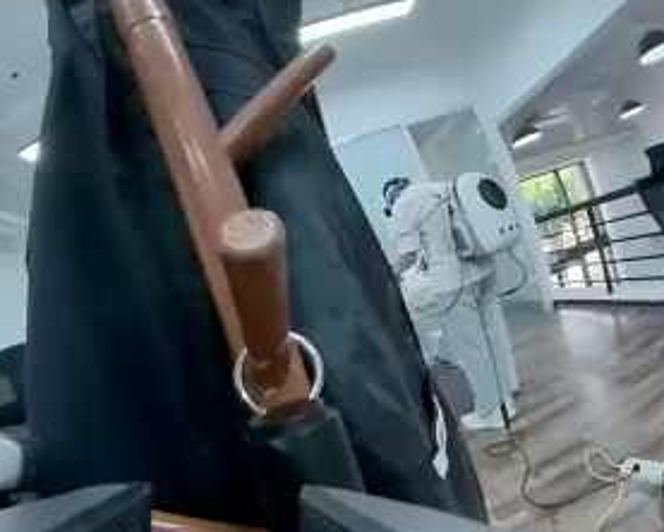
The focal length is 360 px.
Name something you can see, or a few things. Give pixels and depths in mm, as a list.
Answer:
- coat stand (168,75): 168 mm
- umbrella (305,454): 119 mm

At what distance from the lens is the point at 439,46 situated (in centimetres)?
387.5

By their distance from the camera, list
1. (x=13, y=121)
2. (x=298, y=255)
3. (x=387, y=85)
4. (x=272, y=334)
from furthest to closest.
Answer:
(x=387, y=85)
(x=13, y=121)
(x=298, y=255)
(x=272, y=334)

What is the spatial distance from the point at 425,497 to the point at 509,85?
4.380 metres

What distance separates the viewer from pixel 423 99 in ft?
13.237

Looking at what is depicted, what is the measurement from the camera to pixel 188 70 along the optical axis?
0.174 metres

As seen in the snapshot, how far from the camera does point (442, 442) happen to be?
207 millimetres

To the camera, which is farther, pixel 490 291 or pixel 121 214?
pixel 490 291

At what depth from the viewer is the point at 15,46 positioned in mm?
2022

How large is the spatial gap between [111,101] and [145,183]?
0.053 m

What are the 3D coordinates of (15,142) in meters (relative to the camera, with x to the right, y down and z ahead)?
(-3.152, -1.436, 2.789)

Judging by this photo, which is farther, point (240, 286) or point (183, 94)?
point (183, 94)

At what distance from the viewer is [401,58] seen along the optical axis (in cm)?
386.5

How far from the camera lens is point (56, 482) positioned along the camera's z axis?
163 millimetres

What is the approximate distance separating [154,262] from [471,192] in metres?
1.930

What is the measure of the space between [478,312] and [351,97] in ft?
9.363

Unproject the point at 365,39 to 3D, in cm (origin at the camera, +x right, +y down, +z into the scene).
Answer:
(43.6, -230.8, 357.9)

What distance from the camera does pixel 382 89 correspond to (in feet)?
13.067
